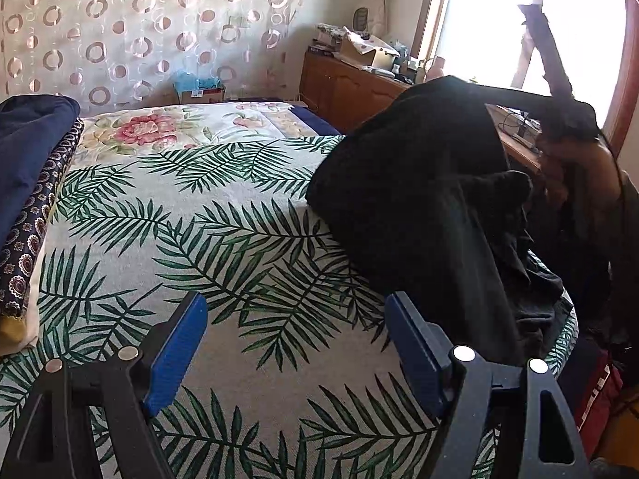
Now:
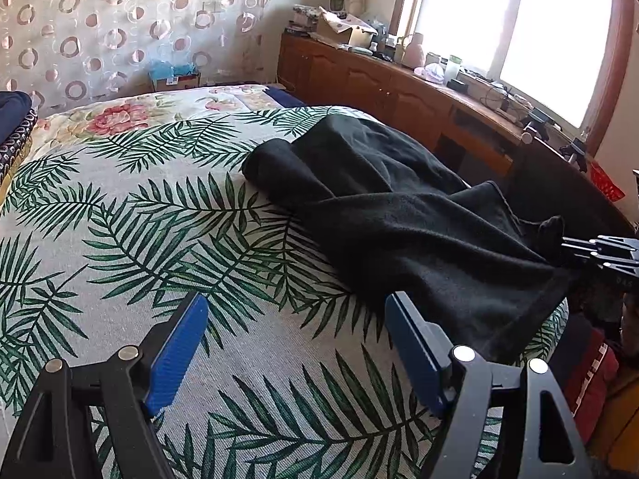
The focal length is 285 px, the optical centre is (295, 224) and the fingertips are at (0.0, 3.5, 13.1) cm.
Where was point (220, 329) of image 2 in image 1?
[305, 346]
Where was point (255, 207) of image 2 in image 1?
[319, 234]
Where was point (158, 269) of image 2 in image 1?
[239, 291]
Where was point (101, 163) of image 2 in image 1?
[157, 180]
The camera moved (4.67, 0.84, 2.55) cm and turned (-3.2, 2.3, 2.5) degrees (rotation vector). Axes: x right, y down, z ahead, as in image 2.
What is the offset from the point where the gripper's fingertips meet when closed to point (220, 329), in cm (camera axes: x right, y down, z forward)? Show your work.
In image 1: (305, 346)
Lens distortion: too large to triangulate
Depth by eye: about 15.6 cm
Right of the camera: about -4.5 cm
Down from the camera: about 6.2 cm
Offset = (right, down, depth) - fingertips = (-4.5, 6.2, 15.6) - (0.0, 3.5, 13.1) = (-4.5, 2.7, 2.5) cm
Would closing now pinch that exact spot? no
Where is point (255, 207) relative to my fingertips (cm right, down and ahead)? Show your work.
In image 1: (319, 234)
Lens distortion: small
Corrected for the turn = (319, 234) rotated by (3.2, -2.3, -2.5) degrees = (308, 217)
Shift in x = 308 - 255 = 53 px
Pixels from centre = 308 - 295 = 13 px
Depth = (focal length * move right - pixels from centre * move ahead) / shift = (285 * 4.67 - 13 * 2.55) / 53 = (1330.95 - 33.15) / 53 = 1297.8 / 53 = 24.5 cm
Right of the camera: about -3.6 cm
Down from the camera: about -1.5 cm
Offset = (right, down, depth) - fingertips = (-3.6, -1.5, 24.5) - (0.0, 3.5, 13.1) = (-3.6, -5.0, 11.4) cm
Would closing now pinch that exact spot? no
